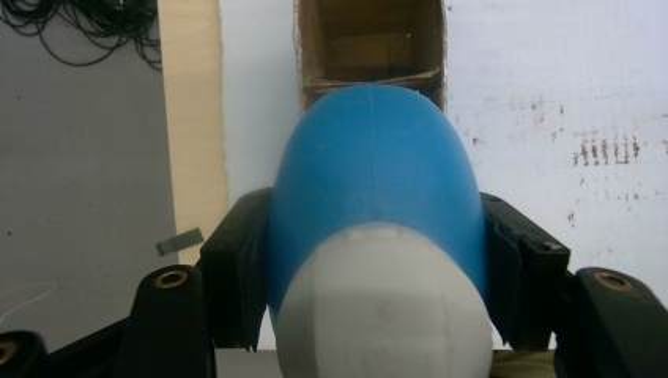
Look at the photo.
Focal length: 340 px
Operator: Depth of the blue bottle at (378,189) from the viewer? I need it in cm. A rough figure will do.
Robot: 8
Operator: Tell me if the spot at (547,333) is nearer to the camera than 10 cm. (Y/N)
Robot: Y.
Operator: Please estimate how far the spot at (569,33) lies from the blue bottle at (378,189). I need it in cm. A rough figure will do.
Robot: 44
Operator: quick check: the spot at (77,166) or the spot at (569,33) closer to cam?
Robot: spot at (569,33)
